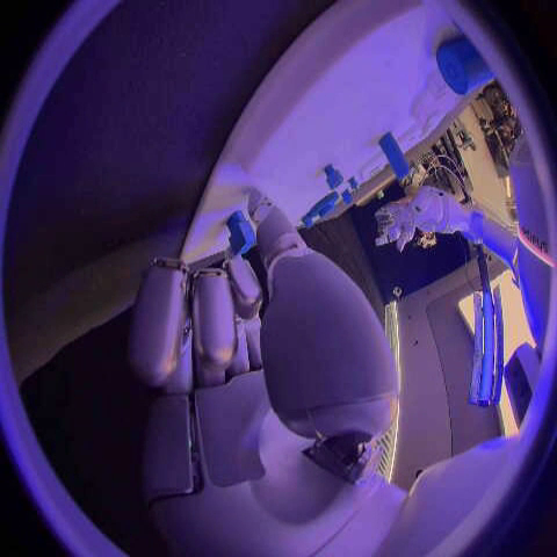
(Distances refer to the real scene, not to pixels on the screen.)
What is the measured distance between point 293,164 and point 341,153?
51 mm

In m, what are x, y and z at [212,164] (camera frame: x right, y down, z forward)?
(-0.033, -0.049, 0.073)

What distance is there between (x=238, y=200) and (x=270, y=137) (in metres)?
0.060

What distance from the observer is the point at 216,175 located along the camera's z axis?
0.076 m

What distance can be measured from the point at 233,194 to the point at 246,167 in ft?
0.122

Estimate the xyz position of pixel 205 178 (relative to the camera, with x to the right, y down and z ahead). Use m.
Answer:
(-0.039, -0.046, 0.078)

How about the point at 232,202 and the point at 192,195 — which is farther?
the point at 232,202

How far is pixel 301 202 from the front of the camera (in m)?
0.199

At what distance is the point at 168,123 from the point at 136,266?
0.098 meters

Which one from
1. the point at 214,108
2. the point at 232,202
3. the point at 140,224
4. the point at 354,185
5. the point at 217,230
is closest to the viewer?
the point at 214,108

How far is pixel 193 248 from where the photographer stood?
0.131 m

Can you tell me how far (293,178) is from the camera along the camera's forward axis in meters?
0.097

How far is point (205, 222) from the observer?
0.109m

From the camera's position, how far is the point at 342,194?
0.300 m

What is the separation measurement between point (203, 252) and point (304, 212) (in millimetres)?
185

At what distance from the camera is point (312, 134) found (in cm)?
6.4

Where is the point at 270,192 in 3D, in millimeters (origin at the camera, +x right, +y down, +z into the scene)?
(-3, -58, 125)

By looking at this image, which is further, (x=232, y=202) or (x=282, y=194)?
(x=282, y=194)

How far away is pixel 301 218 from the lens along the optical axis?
28.8 cm

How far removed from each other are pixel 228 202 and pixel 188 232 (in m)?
0.038

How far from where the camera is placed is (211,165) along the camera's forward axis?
7.3 centimetres

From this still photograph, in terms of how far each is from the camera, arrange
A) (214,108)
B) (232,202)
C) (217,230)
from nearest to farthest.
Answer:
(214,108)
(232,202)
(217,230)

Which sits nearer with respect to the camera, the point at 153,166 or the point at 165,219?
the point at 153,166
